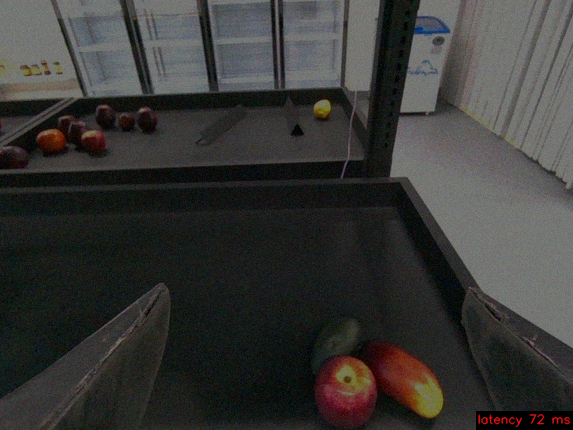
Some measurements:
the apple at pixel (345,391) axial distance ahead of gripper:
0.193 metres
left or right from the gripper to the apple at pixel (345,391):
right
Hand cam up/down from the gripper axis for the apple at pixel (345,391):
down
